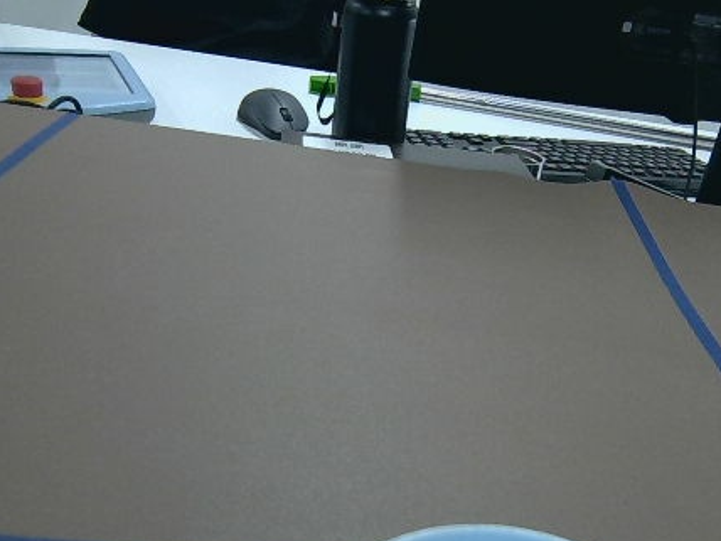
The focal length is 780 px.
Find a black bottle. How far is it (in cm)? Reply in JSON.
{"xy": [381, 5], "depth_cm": 65.7}
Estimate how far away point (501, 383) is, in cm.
33.8
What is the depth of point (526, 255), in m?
0.457
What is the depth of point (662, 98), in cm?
68.8
